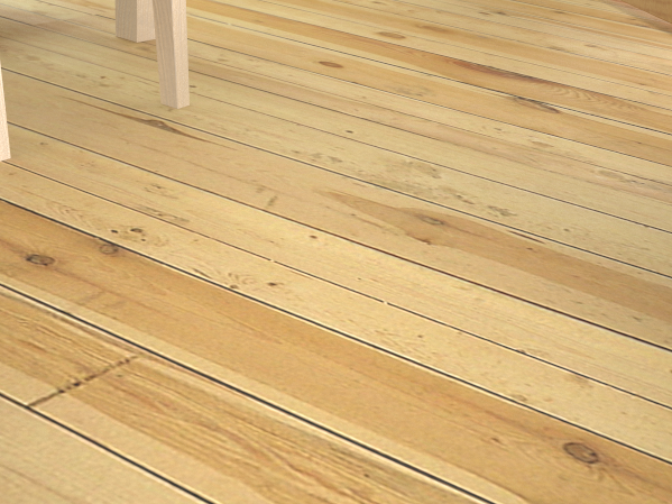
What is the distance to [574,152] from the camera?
4.55 feet

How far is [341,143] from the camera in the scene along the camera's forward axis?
1.33 meters

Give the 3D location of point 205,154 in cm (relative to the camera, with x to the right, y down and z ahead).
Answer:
(-16, -12, 124)

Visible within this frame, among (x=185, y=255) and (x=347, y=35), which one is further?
(x=347, y=35)

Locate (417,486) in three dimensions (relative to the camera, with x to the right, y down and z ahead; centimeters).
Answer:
(6, 16, 68)

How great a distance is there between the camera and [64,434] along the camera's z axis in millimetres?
695

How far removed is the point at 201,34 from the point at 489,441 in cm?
126

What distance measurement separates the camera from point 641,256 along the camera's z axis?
1.07m

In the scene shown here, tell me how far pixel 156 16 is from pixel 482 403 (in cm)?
82

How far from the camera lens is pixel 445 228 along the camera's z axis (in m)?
1.10

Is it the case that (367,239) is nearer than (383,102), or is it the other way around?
(367,239)

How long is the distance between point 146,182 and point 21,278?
0.27 meters

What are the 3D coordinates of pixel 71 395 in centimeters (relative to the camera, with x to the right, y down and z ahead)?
(-20, 11, 74)

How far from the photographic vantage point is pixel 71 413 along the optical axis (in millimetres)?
719

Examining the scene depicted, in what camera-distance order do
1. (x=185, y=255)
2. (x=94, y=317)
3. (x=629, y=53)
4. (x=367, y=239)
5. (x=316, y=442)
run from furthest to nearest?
(x=629, y=53) → (x=367, y=239) → (x=185, y=255) → (x=94, y=317) → (x=316, y=442)

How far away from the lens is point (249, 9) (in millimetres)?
2051

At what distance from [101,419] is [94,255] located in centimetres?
28

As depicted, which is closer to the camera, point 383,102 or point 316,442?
point 316,442

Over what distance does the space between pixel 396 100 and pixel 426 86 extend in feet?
0.36

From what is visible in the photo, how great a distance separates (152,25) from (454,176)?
73cm

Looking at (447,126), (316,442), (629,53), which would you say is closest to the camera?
(316,442)

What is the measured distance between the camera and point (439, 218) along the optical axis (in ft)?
3.68

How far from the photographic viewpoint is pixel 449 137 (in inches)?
55.0
